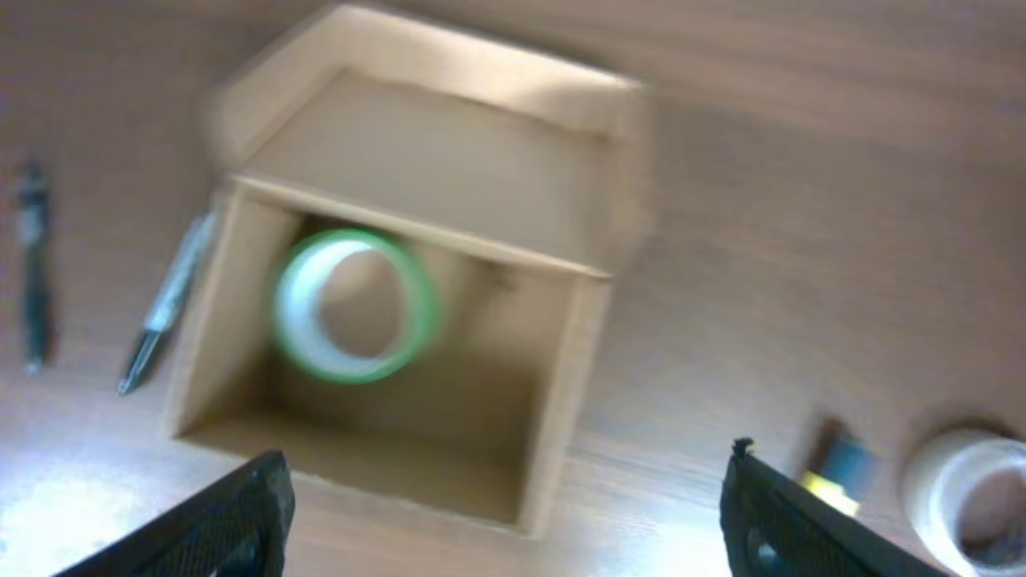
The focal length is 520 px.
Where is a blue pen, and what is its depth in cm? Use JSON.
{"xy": [34, 183], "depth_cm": 36.0}
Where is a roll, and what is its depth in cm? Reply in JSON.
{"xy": [337, 363], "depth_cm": 33.5}
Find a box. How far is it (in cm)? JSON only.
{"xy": [414, 130], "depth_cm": 31.2}
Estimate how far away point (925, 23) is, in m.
0.355
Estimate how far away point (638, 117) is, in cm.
35.7
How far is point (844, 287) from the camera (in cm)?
35.7
